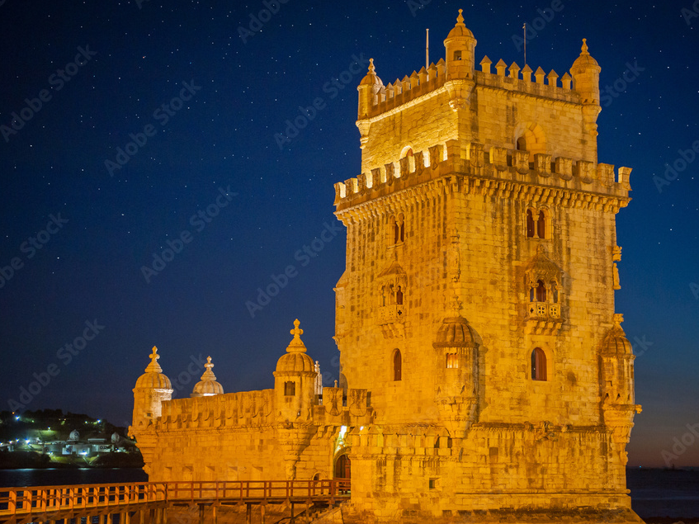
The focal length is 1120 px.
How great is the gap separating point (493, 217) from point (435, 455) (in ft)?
33.0

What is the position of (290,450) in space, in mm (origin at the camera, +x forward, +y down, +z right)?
(47649, 8002, -2491)

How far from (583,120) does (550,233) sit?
5.98m

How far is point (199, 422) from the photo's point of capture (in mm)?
54487

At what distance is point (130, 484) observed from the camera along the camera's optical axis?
44.2 metres

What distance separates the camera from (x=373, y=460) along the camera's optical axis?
41.3m

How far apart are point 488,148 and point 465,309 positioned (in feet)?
23.1

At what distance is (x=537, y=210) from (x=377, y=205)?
7084mm

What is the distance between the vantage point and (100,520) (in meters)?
45.7

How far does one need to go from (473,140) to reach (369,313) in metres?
8.90

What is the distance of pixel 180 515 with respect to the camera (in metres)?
52.2

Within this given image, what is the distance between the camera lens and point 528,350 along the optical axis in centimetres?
4555

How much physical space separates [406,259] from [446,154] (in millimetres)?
4801

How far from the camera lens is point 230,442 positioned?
5198 centimetres

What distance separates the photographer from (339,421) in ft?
156

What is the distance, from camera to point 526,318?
149ft

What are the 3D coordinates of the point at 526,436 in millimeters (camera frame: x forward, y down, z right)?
(44853, 6997, 7129)

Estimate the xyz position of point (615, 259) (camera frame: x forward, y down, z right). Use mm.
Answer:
(48518, -108, 11560)
